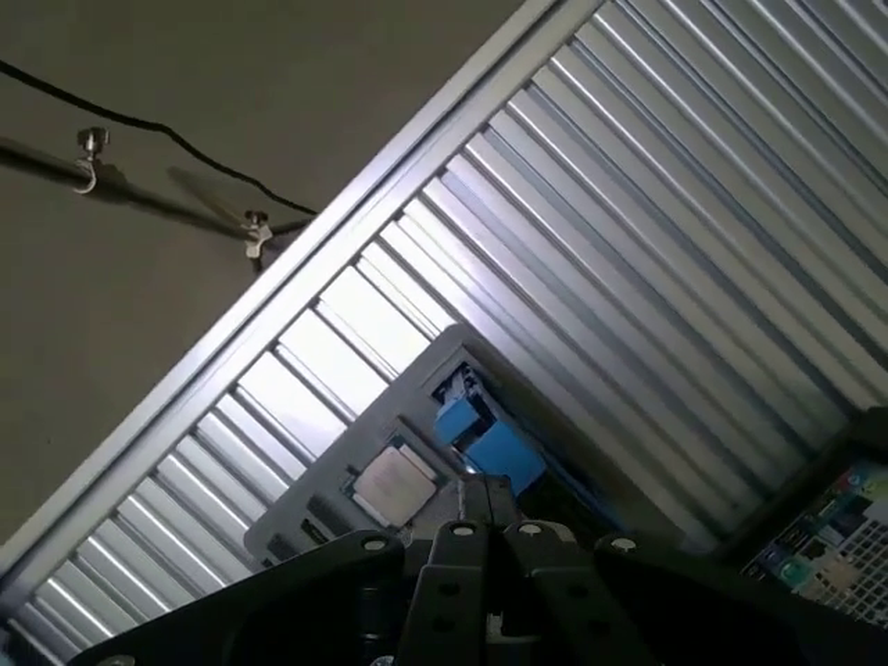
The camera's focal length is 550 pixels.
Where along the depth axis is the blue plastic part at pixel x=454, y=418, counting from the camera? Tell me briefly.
0.203 metres, roughly.
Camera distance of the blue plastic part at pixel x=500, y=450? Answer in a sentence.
The blue plastic part at pixel x=500, y=450 sits about 0.206 metres away.
